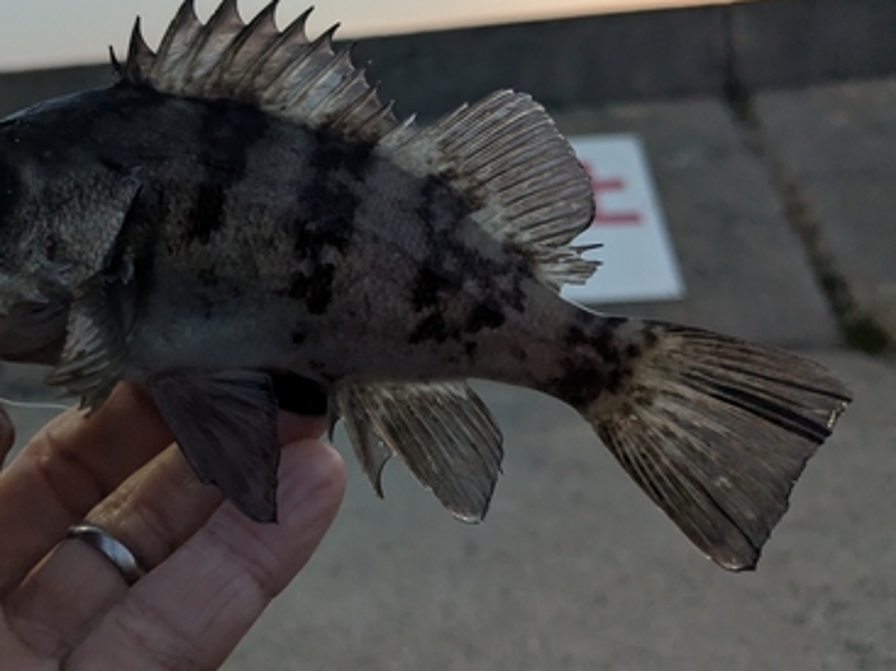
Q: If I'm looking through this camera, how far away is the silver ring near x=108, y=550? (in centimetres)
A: Around 28.0 centimetres.
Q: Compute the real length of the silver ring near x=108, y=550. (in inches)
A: 0.7 inches.
